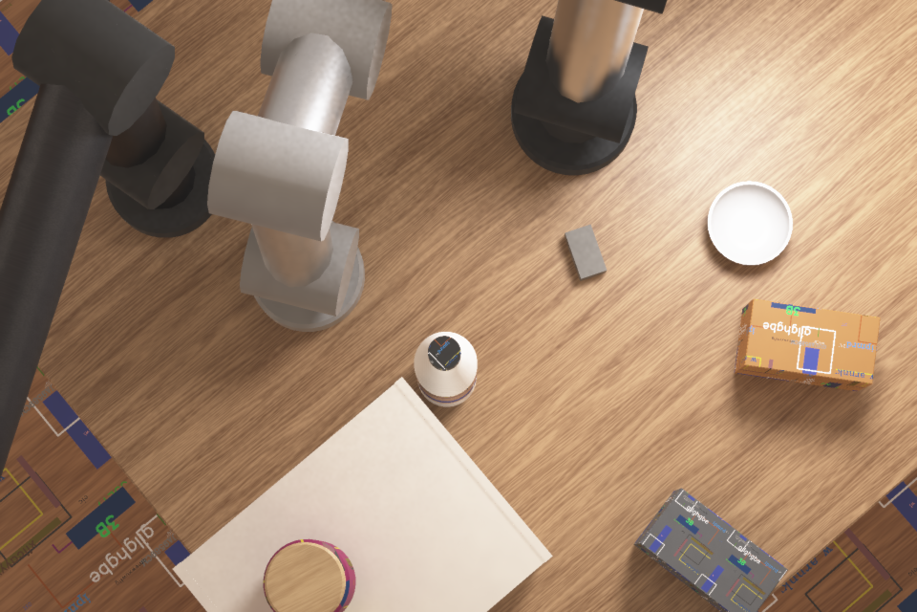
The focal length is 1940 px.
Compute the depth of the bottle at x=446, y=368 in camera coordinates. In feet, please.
roughly 6 ft
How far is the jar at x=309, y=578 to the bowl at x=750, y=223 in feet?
roughly 2 ft
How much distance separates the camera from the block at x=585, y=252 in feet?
roughly 6 ft
